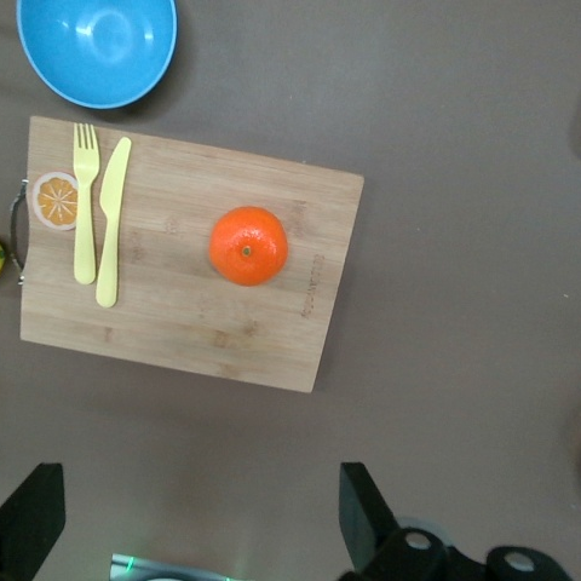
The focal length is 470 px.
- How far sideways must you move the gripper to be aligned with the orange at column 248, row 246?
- 0.024 m to the right.
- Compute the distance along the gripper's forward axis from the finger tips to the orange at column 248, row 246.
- About 0.267 m.
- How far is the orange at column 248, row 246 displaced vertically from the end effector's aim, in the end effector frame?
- 0.084 m up.
